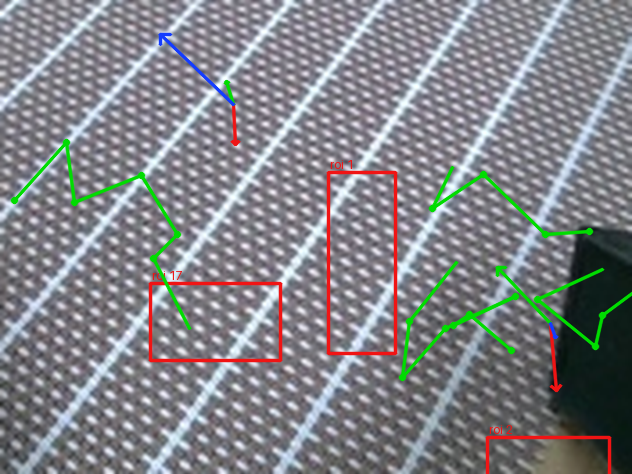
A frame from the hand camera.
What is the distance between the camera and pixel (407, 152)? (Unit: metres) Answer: 0.121 m.
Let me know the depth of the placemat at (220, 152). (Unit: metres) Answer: 0.116 m.
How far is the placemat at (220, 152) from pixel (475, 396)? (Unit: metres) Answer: 0.049 m.
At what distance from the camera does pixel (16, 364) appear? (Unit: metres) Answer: 0.096 m.
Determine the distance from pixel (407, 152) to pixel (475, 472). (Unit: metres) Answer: 0.047 m.
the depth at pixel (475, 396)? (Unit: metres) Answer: 0.105 m.
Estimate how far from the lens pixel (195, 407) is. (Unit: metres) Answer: 0.098 m.
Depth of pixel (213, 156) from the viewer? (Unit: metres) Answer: 0.116 m.
